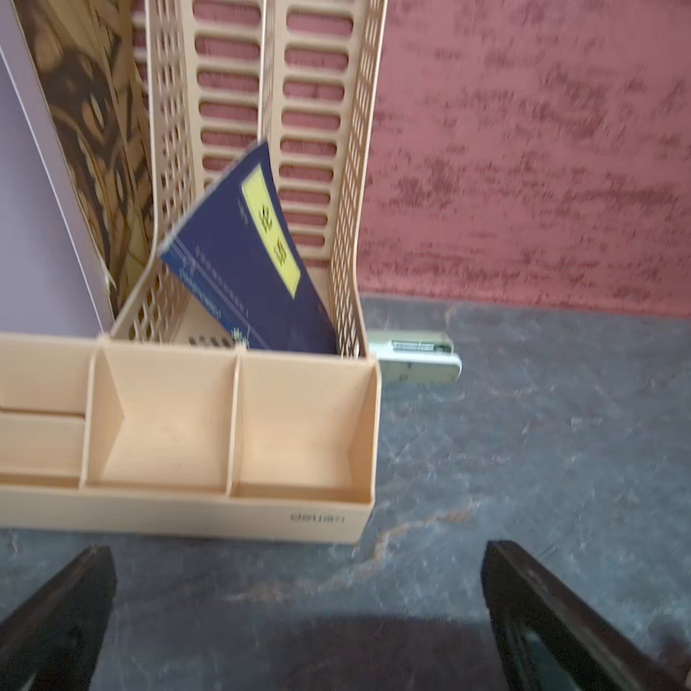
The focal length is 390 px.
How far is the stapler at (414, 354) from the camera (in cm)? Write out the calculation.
Physical size: about 4.6 cm
Edges: (414, 330), (414, 382)
Apparent size = 382 - 330 = 52 px
Depth = focal length * physical size / apparent size = 390 * 4.6 / 52 = 34.5 cm
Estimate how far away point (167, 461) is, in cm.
23.8
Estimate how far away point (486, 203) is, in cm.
43.5
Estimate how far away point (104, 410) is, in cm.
22.5
